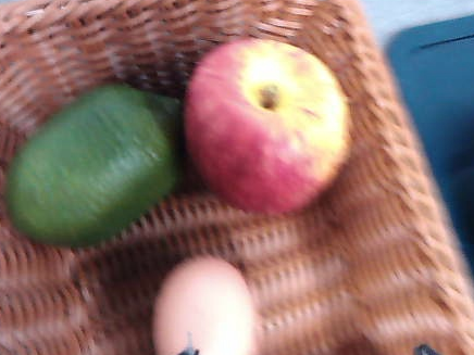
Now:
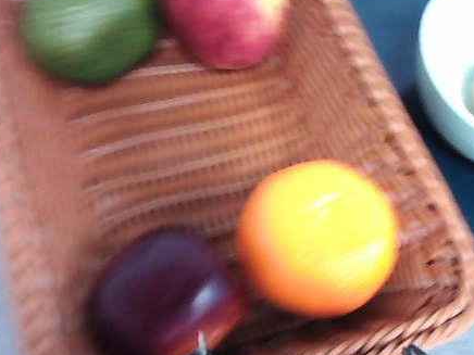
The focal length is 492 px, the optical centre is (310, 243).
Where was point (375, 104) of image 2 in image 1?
[447, 312]
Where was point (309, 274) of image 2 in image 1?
out of view
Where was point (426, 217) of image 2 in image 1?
out of view
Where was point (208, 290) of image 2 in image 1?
out of view
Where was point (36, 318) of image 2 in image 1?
out of view
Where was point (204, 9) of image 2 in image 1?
[240, 184]
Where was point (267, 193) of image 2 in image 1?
out of view
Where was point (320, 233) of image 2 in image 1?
out of view
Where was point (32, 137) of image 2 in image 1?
out of view
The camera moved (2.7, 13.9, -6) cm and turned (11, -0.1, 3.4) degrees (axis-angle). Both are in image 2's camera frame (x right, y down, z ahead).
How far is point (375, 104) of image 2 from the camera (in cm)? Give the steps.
Match in image 1: (447, 312)
Lens distortion: small
Corrected for the turn = (447, 312) rotated by (-11, 0.1, -3.4) degrees = (461, 403)
Shift in y = 403 - 104 = 299 px
Pixels from centre = 403 - 243 = 160 px
Depth = (focal length * move down - pixels from centre * move ahead) / shift = (492 * 13.9 - 160 * (-6)) / 299 = (6838.8 - (-960)) / 299 = 7798.8 / 299 = 26.1 cm
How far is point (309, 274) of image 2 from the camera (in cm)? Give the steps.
Match in image 1: out of view, so can't triangulate
Depth ~ 21.6 cm
